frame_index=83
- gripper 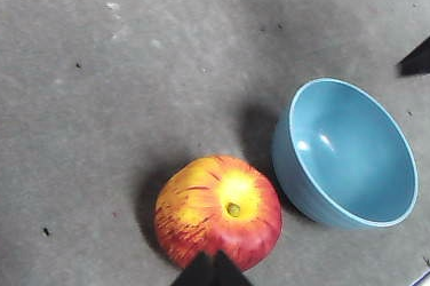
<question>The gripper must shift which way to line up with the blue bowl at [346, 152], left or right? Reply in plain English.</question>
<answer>Right.</answer>
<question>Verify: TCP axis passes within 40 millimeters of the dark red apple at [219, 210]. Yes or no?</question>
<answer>No</answer>
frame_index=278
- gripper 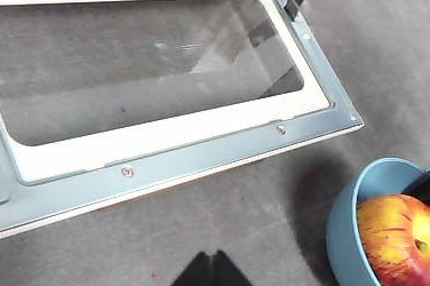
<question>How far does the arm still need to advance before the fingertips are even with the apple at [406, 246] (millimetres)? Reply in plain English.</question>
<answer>About 196 millimeters, forward only.</answer>
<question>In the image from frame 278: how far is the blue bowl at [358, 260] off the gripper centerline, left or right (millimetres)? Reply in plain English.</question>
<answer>Roughly 92 millimeters to the right.</answer>
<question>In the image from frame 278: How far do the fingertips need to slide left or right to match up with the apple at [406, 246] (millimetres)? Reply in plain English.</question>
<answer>Something like 129 millimeters to the right.</answer>
